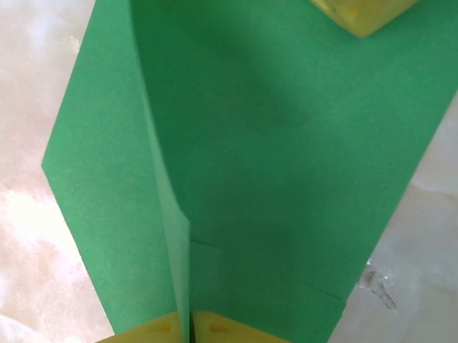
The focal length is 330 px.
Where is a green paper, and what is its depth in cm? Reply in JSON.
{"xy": [293, 125], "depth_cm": 8.9}
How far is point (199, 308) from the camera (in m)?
0.101
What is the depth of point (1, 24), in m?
0.095
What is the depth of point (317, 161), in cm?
9.0
